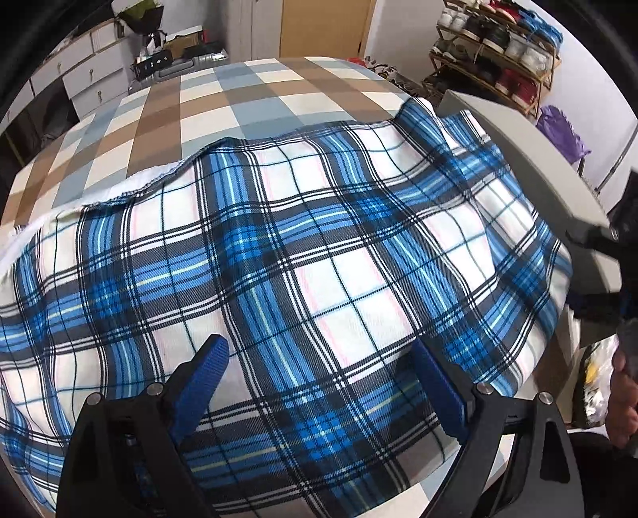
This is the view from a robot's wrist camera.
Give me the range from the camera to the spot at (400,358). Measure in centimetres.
Approx. 12 cm
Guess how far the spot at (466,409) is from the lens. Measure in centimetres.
Approx. 6 cm
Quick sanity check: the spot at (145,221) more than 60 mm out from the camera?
Yes
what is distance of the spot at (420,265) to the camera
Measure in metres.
Approx. 0.14 m
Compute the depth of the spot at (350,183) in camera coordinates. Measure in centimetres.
Approx. 17 cm
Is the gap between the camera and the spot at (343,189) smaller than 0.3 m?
Yes
